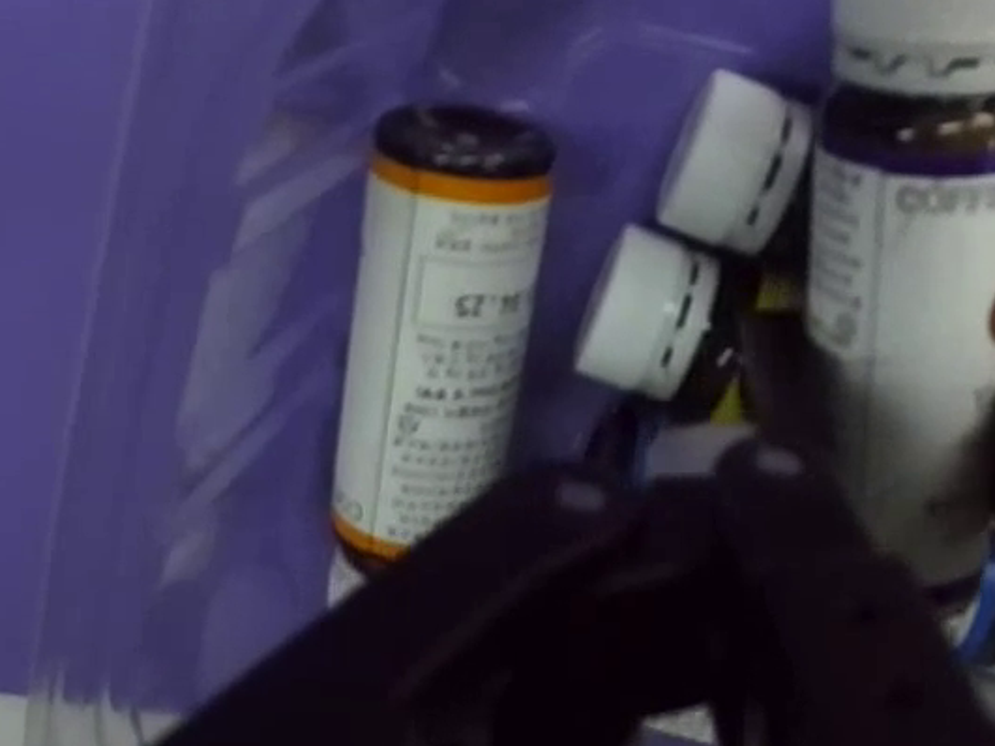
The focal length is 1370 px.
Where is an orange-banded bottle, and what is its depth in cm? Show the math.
Pixel: (445, 340)
Opposite edges: (350, 332), (525, 353)
Apparent size = sqrt((525 - 350)^2 + (353 - 332)^2) = 176 px
Real size: about 2.3 cm
Depth = focal length * real size / apparent size = 1370 * 2.3 / 176 = 17.9 cm
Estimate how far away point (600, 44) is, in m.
0.189
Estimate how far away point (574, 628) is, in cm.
11.4
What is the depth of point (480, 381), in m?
0.182
